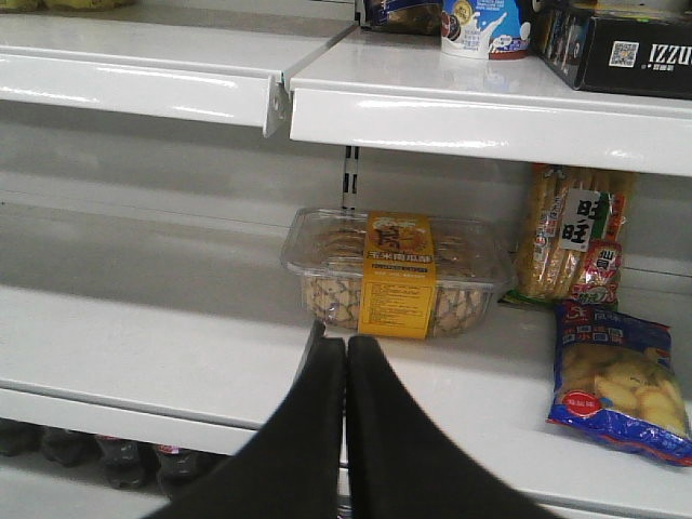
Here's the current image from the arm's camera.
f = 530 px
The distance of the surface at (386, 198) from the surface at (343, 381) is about 64.2 centimetres.
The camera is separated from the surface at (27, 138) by 78.2 centimetres.
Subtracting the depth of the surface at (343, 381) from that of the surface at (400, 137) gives 20.1 centimetres.
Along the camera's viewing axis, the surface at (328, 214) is 65.2 centimetres out.
